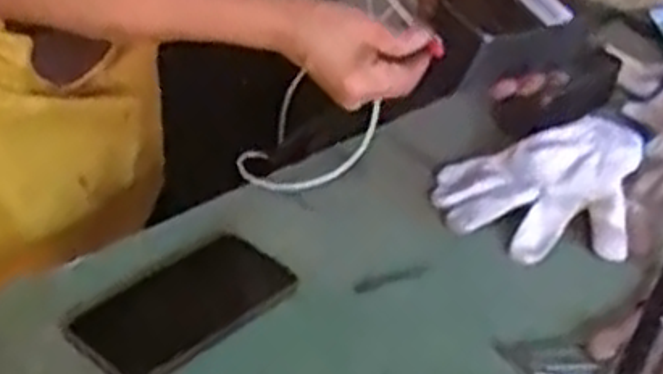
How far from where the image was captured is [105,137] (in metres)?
0.93

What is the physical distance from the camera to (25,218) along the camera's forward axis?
2.825ft

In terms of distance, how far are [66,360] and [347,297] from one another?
0.21 meters

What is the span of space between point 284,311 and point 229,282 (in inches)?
1.76

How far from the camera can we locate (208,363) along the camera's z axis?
2.211ft

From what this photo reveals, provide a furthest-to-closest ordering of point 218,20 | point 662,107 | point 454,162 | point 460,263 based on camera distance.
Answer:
point 662,107, point 454,162, point 460,263, point 218,20

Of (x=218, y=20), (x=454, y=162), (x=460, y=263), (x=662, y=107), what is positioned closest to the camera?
(x=218, y=20)

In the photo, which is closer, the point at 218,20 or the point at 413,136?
the point at 218,20

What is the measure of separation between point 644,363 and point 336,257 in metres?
0.53

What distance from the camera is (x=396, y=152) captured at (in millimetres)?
916

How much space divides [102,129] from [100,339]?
0.992 ft

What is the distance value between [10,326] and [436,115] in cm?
45.7

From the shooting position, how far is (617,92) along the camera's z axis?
105.1 cm

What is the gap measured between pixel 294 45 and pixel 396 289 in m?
0.20

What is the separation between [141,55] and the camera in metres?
0.99

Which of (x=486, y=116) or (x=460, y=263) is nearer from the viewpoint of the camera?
(x=460, y=263)

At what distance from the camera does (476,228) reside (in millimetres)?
848

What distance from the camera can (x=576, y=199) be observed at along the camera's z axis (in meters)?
0.87

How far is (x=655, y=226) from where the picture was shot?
0.89m

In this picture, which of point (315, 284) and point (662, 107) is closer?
point (315, 284)

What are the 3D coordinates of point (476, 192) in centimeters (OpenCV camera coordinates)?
(12.0, 0.5, 88.4)

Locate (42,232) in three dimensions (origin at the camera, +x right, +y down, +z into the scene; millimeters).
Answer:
(-250, 39, 884)

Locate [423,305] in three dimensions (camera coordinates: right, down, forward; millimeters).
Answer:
(67, 87, 768)
